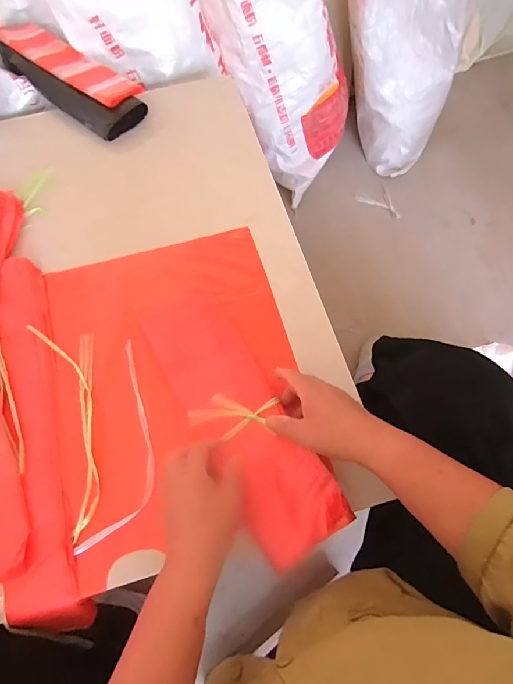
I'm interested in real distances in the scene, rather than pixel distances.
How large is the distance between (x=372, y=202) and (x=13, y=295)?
96.7cm

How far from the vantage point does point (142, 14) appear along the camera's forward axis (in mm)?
698

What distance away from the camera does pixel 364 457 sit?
1.283 ft

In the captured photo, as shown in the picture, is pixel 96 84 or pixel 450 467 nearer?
pixel 450 467

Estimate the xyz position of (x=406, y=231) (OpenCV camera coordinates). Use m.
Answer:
(0.416, -0.306, 1.117)

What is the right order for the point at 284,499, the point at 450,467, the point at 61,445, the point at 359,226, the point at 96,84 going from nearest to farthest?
the point at 450,467 → the point at 284,499 → the point at 61,445 → the point at 96,84 → the point at 359,226

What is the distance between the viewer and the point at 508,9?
4.045 feet

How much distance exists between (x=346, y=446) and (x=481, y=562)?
147mm

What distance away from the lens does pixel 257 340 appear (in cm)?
53.7

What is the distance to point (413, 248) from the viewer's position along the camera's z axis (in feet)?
3.610

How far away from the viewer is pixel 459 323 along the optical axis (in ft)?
3.385

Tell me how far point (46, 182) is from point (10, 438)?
0.415 meters

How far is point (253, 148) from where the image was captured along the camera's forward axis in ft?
2.265

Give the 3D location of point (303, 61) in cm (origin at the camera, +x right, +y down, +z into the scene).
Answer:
(10.4, -62.1, 88.9)

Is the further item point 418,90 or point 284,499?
point 418,90

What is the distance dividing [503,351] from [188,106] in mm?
697

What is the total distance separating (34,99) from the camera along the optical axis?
28.84 inches

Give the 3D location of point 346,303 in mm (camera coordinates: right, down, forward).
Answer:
(235, -100, 1043)

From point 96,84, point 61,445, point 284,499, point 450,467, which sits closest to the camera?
point 450,467

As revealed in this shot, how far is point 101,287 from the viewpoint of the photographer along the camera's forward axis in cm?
57.8

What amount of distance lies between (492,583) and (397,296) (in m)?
0.803

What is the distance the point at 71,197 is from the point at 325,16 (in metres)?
0.653

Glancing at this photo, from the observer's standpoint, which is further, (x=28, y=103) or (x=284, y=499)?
(x=28, y=103)
